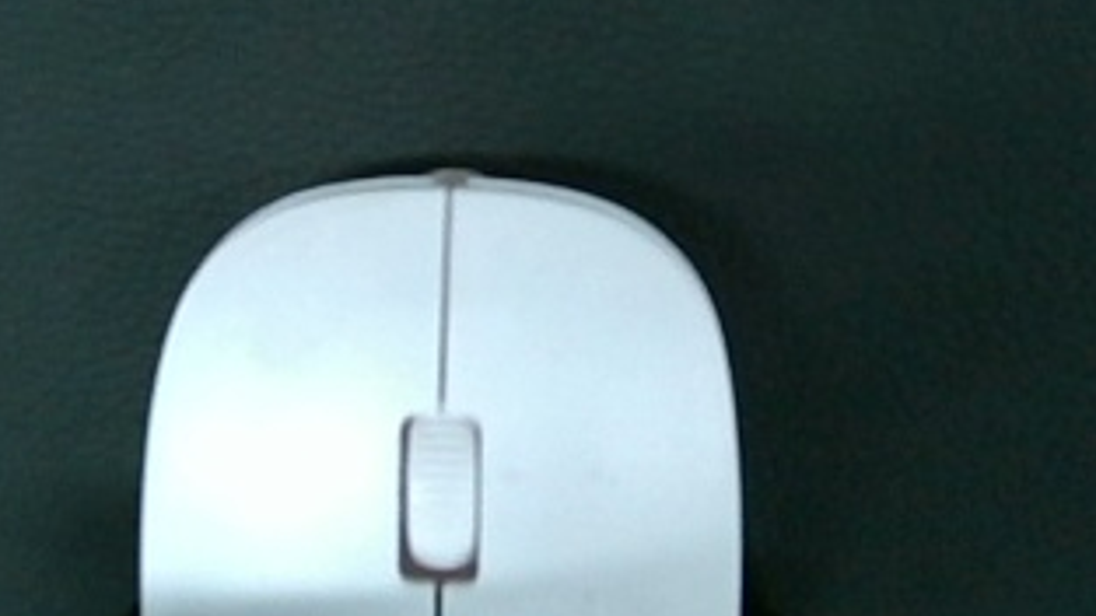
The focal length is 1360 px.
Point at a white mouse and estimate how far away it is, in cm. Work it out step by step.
Pixel: (442, 502)
Opposite edges: (141, 596), (737, 596)
Size in pixels = 737 − 141 = 596 px
Physical size ≈ 5.5 cm
Distance = focal length × physical size / size in pixels = 1360 × 5.5 / 596 = 12.6 cm
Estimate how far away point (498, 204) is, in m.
0.12
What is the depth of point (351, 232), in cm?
12.2
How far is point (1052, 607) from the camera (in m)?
0.15
